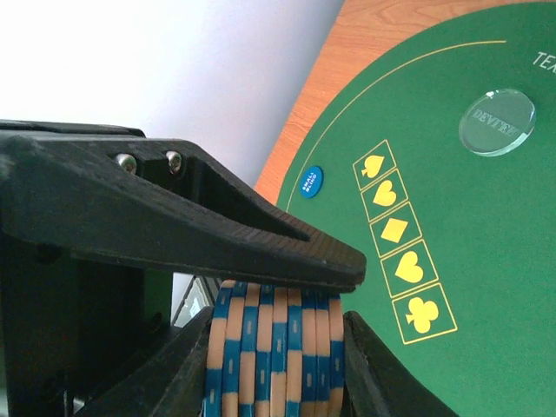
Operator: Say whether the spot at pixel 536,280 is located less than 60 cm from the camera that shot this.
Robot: Yes
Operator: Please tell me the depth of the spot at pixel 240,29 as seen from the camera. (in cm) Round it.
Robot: 58 cm.
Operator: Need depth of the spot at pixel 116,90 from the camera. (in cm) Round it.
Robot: The spot at pixel 116,90 sits about 55 cm away.
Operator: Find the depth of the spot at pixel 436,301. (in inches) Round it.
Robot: Maybe 12 in.
